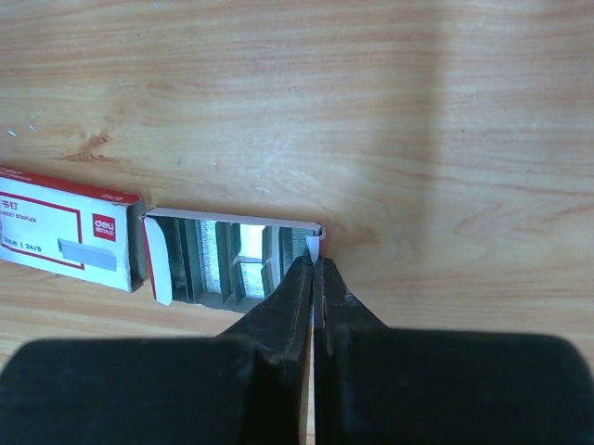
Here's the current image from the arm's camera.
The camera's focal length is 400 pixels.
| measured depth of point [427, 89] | 0.12 m. |
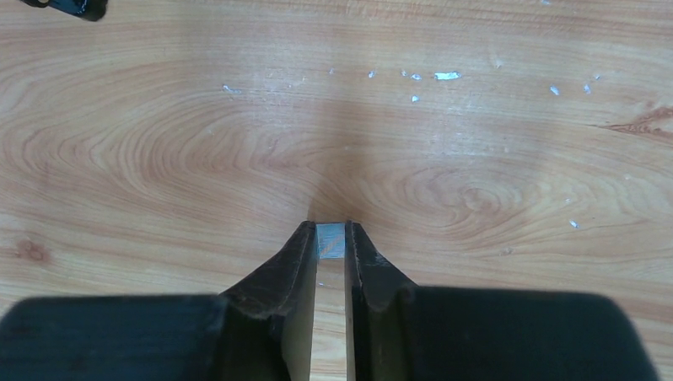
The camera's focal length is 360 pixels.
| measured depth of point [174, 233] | 0.16 m. |
